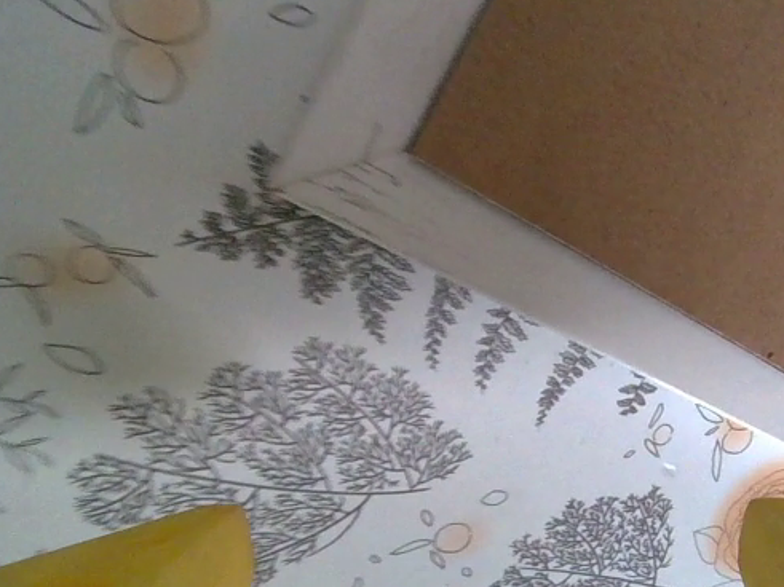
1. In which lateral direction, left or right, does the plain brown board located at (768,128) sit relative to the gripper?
right
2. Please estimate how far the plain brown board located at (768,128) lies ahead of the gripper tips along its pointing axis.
about 2.7 in
